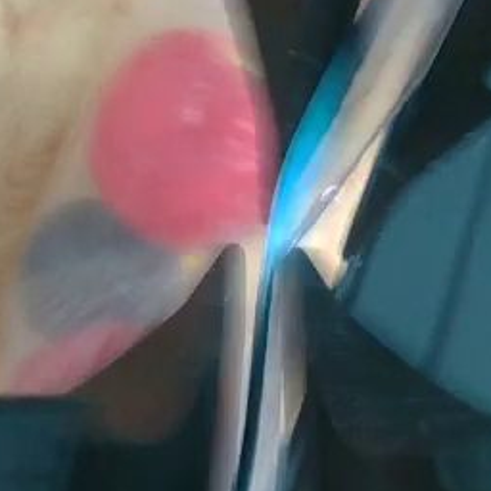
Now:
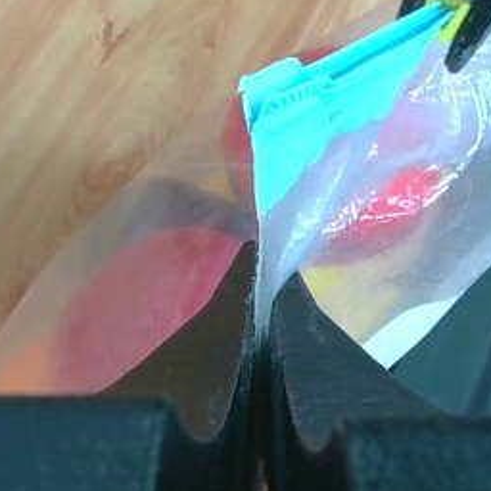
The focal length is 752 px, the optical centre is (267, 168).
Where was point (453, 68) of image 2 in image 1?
moved
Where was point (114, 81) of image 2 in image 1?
[23, 67]
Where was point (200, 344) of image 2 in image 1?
on the gripper
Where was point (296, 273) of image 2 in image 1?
moved
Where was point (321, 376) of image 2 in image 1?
on the gripper
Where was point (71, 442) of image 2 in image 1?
on the gripper
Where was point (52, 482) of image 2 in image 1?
on the gripper
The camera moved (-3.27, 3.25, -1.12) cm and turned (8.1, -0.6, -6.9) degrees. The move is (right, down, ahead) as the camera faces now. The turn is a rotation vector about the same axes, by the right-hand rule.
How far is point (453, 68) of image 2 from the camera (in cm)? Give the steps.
Same point in image 1: it moved, so can't triangulate
Depth by eye ≈ 15.3 cm
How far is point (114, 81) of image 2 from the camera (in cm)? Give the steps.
Same point in image 1: (23, 67)
Lens distortion: small
With the camera's turn undone = (23, 67) rotated by (-8.1, 0.6, 6.9) degrees = (42, 146)
Shift in x = 42 − 114 = -72 px
Pixels from centre = 42 − 267 = -225 px
Depth = (focal length × move right − pixels from centre × move ahead) / shift = (752 × (-3.27) − (-225) × (-1.12)) / (-72) = (-2459.04 − 252) / (-72) = -2711.04 / (-72) = 37.7 cm
